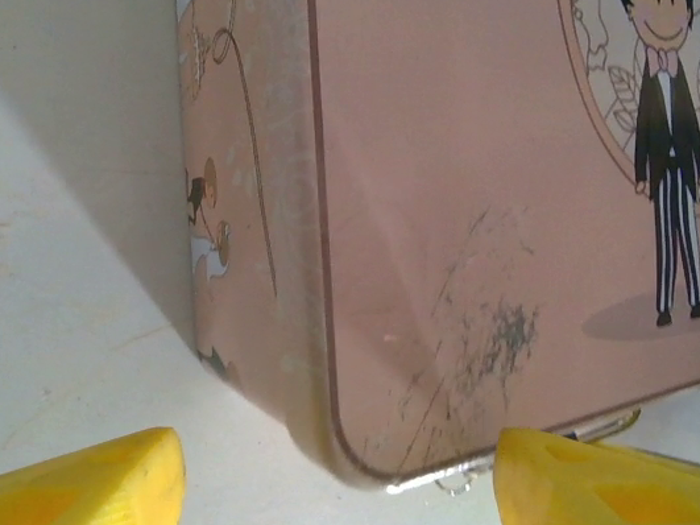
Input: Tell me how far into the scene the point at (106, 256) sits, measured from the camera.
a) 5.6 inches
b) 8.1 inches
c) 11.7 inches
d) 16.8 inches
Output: a) 5.6 inches
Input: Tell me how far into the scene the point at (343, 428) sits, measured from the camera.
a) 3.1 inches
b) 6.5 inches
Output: a) 3.1 inches
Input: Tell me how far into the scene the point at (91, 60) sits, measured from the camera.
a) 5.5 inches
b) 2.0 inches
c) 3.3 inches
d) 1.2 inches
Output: a) 5.5 inches
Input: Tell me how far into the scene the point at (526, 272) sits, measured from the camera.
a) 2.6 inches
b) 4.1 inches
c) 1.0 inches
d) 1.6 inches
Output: b) 4.1 inches
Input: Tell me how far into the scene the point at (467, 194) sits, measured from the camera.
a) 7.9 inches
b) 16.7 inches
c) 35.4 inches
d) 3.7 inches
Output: d) 3.7 inches
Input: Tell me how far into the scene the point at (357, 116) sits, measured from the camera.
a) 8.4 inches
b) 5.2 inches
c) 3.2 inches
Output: c) 3.2 inches
